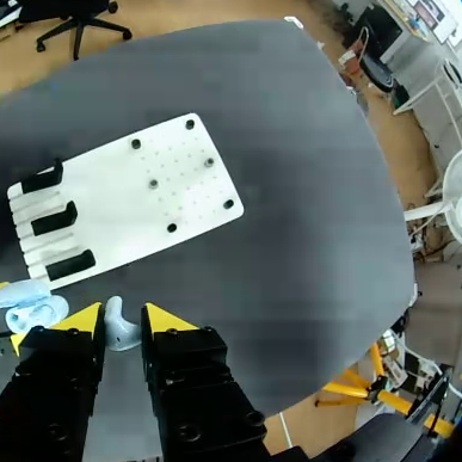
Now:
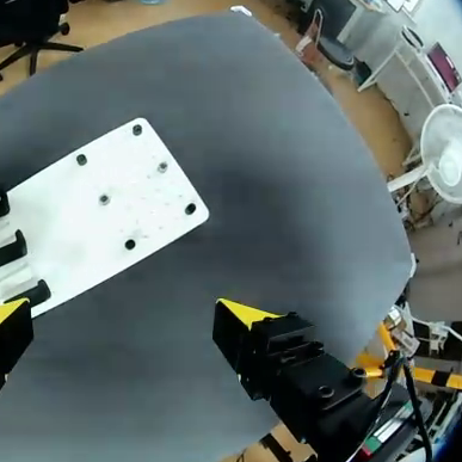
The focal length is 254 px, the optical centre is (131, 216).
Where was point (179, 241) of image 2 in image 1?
[214, 232]
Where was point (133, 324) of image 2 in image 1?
[162, 300]
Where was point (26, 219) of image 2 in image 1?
[77, 191]
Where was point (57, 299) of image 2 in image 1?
[101, 267]
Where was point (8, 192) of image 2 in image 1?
[63, 164]
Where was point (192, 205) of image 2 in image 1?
[230, 201]
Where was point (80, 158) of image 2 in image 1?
[135, 142]
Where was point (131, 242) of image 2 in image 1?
[173, 226]
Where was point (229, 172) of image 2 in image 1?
[266, 176]
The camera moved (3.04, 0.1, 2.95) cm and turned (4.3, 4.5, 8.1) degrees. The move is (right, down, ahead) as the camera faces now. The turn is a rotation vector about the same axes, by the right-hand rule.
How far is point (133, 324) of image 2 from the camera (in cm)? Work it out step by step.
In image 1: (162, 300)
Lens distortion: too large to triangulate
Depth by eye ≈ 27.1 cm
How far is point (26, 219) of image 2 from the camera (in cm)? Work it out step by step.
In image 1: (77, 191)
Lens distortion: too large to triangulate
Depth by eye ≈ 29.7 cm
